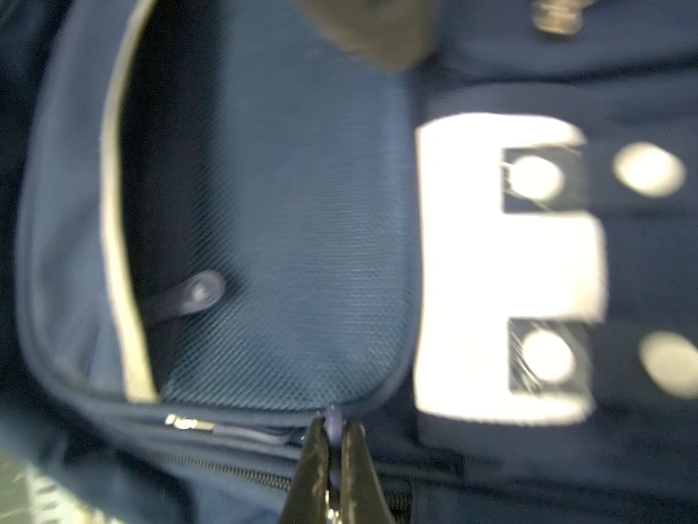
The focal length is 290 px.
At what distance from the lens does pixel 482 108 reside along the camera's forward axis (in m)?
0.124

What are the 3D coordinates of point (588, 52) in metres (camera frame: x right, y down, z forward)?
(0.100, -0.082, 0.126)

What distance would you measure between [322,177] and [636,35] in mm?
139

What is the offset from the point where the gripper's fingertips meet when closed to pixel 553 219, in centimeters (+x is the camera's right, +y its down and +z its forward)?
(8.7, -6.6, 2.7)

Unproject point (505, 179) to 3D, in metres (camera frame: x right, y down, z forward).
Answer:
(0.064, -0.032, 0.123)

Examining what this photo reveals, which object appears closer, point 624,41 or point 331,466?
point 331,466

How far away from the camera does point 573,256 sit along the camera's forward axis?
0.121 meters

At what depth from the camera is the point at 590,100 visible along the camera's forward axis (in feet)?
0.410

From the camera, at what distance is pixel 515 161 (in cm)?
12.3

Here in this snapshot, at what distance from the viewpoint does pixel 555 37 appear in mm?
127

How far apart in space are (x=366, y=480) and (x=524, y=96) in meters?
0.142

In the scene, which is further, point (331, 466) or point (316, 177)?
point (316, 177)

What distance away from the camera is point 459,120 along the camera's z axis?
123 millimetres

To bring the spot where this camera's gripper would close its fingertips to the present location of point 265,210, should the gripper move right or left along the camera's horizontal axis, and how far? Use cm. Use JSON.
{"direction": "left", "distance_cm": 2.7}

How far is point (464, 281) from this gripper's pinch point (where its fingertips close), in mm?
73

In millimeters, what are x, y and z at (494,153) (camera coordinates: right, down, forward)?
(60, -42, 123)

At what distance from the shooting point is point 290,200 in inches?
4.32

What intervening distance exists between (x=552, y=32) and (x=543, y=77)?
17mm

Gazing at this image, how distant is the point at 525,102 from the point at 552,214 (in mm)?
45

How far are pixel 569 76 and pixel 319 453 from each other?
16.6 centimetres

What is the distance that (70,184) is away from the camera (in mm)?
102

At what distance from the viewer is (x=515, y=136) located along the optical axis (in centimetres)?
12.4

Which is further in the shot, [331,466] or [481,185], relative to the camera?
[481,185]

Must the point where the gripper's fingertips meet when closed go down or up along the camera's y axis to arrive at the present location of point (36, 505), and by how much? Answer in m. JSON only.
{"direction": "down", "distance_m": 0.127}

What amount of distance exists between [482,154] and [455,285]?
2.05 inches
